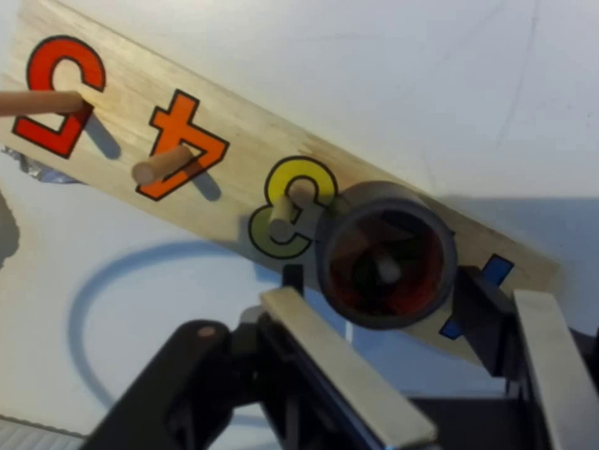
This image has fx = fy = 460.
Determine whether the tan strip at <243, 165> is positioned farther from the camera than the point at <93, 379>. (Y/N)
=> N
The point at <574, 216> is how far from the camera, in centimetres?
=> approximately 18.0 centimetres
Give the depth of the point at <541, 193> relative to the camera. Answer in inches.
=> approximately 7.0 inches
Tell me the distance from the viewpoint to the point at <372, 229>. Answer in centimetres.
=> approximately 16.2 centimetres
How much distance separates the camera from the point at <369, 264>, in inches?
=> approximately 6.5 inches
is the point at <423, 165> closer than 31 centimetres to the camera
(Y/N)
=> Y
